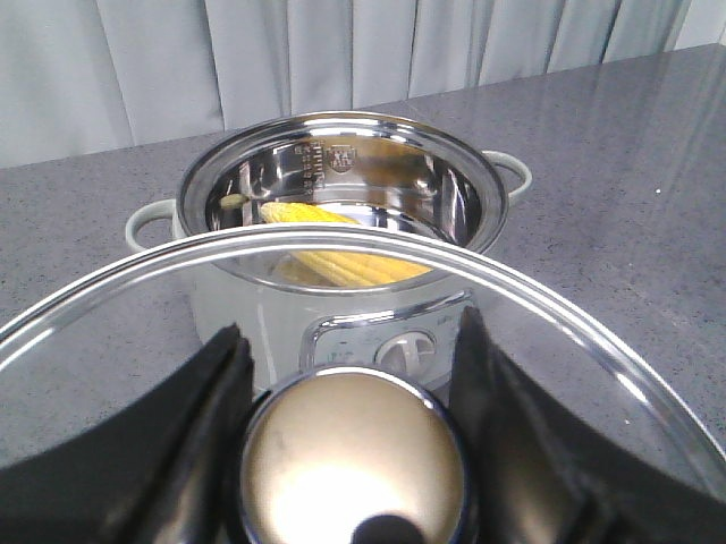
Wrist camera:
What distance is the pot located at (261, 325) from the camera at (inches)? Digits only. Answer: 14.6
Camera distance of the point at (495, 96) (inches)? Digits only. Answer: 34.1
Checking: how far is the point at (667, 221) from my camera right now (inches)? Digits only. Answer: 23.7
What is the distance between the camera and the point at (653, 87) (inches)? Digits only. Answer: 35.3
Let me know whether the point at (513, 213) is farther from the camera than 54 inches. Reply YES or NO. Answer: NO
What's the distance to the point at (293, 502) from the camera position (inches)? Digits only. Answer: 3.5
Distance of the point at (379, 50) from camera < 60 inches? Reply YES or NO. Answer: YES
